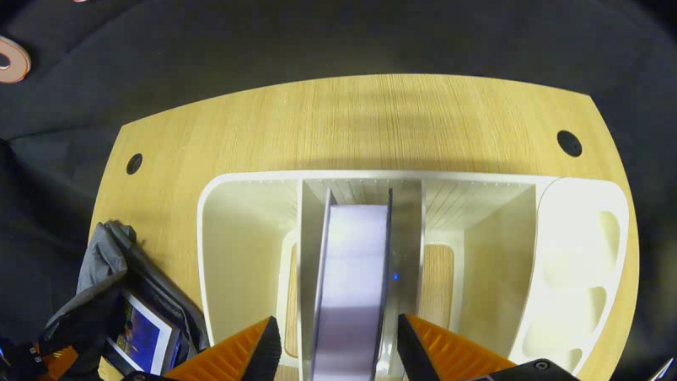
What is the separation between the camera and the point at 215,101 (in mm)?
485

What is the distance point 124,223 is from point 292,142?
0.400m

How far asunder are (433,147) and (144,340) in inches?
22.21

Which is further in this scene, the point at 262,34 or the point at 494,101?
the point at 494,101

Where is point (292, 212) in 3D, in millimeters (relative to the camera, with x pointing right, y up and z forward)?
(-46, -25, 268)

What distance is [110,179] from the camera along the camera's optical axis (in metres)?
0.487

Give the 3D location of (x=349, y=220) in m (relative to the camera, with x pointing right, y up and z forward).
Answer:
(0.005, -0.015, 0.123)

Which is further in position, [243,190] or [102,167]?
[102,167]

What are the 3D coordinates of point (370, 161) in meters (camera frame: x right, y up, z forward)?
(0.045, 0.047, 0.381)

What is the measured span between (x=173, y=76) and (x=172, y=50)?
3.28 inches

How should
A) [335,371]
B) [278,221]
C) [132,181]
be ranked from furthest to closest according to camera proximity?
[132,181], [278,221], [335,371]

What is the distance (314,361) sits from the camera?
96mm

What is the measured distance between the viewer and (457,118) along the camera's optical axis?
1.268 ft

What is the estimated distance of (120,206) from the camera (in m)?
0.449

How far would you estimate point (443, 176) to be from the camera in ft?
0.563

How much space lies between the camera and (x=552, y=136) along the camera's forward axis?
35.1cm

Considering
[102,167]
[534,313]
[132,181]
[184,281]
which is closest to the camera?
[534,313]

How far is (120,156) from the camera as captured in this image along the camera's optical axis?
1.656ft

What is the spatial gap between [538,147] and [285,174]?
402 millimetres

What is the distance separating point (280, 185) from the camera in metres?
0.195

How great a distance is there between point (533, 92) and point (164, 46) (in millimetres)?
631

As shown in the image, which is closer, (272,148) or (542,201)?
(542,201)

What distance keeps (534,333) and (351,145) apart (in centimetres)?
34.6
